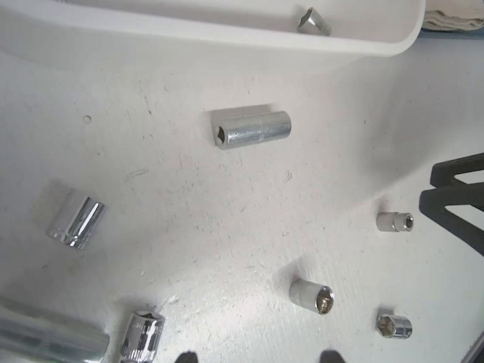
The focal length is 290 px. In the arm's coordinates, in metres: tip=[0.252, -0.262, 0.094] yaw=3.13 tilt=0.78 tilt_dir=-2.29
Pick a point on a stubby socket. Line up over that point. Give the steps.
Stubby socket: at (139, 347)
Going straight down, the gripper lands at: (164, 301)
Gap right in the picture ≈ -0.016 m
Gap up in the picture ≈ -0.014 m
Picture right, in the arm's axes = (cos(yaw), sin(yaw)) = (cos(3.13), sin(3.13)) = (-1.000, 0.012)
Picture up, in the arm's axes = (-sin(yaw), cos(yaw)) = (-0.012, -1.000)
Move = gap right * picture right + gap up * picture up = -0.016 * (-1.000, 0.012) + (-0.014) * (-0.012, -1.000) = (0.016, 0.014) m
Goal = tip + move = (0.252, -0.262) + (0.016, 0.014) = (0.268, -0.248) m
Length of the move = sqrt(0.016^2 + 0.014^2) = 0.021 m
Lined up already (within 0.02 m)? 0.021 >= 0.02, so no
